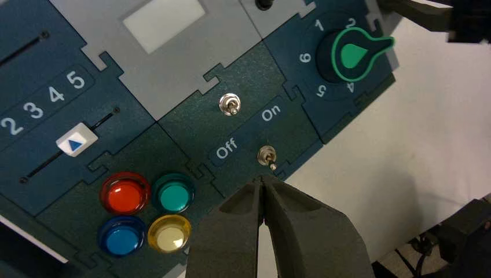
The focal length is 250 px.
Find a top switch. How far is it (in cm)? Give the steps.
Location: (229, 104)
Opposite edges: (218, 104), (240, 104)
Apparent size = 240 - 218 = 22 px
Physical size ≈ 1.7 cm
Distance from the camera = focal length · physical size / apparent size = 250 · 1.7 / 22 = 19.3 cm
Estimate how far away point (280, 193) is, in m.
0.108
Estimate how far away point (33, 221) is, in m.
0.163
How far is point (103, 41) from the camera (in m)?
0.156
